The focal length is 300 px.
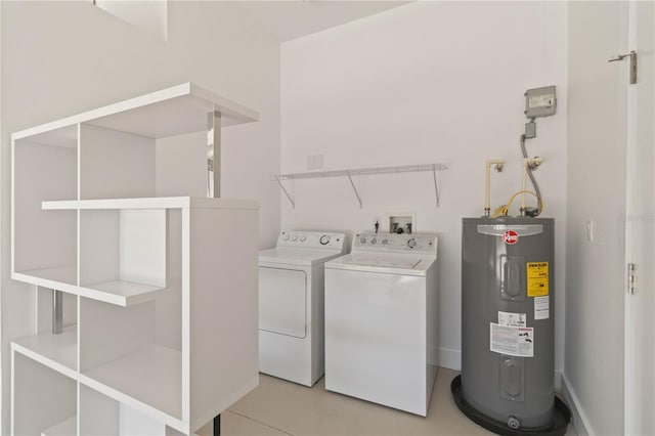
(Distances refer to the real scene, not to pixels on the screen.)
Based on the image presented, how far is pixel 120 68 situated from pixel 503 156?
8.03 ft

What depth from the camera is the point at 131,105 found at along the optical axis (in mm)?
905

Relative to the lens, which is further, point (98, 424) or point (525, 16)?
point (525, 16)

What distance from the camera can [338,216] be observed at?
2.73m

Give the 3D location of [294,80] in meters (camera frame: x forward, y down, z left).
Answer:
(2.98, -1.36, 0.33)

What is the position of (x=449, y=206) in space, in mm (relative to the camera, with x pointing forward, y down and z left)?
(2322, -91, -942)

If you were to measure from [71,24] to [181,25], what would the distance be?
696mm

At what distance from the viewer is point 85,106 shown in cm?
145

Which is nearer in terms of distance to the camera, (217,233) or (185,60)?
(217,233)

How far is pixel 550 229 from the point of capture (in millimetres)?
1610

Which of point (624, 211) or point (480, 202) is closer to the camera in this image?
point (624, 211)

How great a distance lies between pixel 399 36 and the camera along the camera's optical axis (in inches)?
99.2

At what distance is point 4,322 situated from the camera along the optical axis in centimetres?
121

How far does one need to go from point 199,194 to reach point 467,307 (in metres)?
1.89

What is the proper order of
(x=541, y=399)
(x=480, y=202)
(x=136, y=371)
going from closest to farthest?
(x=136, y=371)
(x=541, y=399)
(x=480, y=202)

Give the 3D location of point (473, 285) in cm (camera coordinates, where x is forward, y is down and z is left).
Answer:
(175, 39, -84)

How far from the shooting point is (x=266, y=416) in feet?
5.82

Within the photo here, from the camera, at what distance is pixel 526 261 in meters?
1.58

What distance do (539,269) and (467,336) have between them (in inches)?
21.9

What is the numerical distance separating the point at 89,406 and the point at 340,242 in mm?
1803

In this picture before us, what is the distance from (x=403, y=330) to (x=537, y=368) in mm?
692

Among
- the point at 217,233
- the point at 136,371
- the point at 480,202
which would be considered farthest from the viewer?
the point at 480,202

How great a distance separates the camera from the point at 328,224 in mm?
2771
